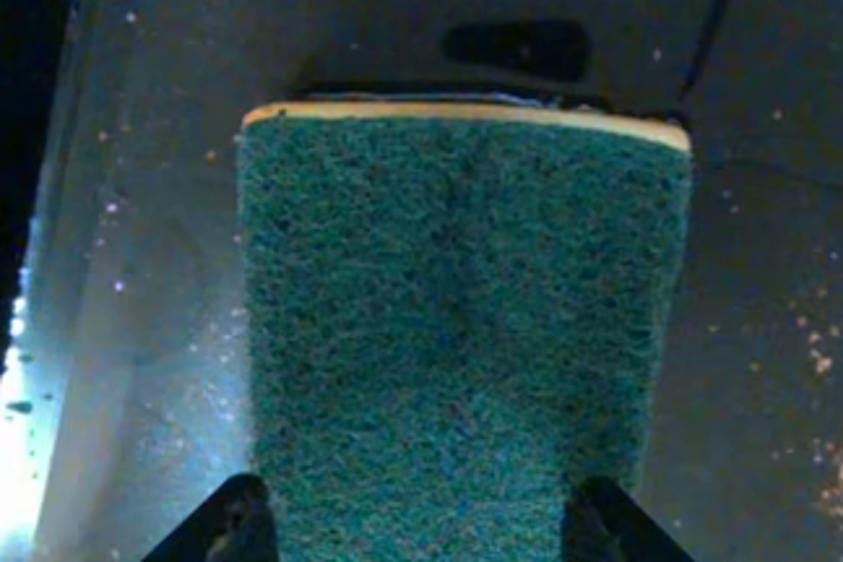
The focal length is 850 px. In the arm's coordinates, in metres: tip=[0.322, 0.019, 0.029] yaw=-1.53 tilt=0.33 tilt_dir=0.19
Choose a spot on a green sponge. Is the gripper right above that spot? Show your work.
Green sponge: pixel (461, 352)
Going straight down, the gripper lands at: (412, 497)
Gap right in the image ≈ 0.006 m
Gap up in the image ≈ 0.018 m
Image right, in the arm's axes = (cos(yaw), sin(yaw)) = (cos(-1.53), sin(-1.53)) = (0.041, -0.999)
Image up, in the arm's axes = (-sin(yaw), cos(yaw)) = (0.999, 0.041)
Move = gap right × image right + gap up × image up = 0.006 × (0.041, -0.999) + 0.018 × (0.999, 0.041) = (0.018, -0.005) m
New position = tip + move = (0.322, 0.019) + (0.018, -0.005) = (0.340, 0.014) m
Distance to move = √(0.018² + (-0.005)²) = 0.019 m
Lined up (within 0.02 m)? 0.019 < 0.02, so yes
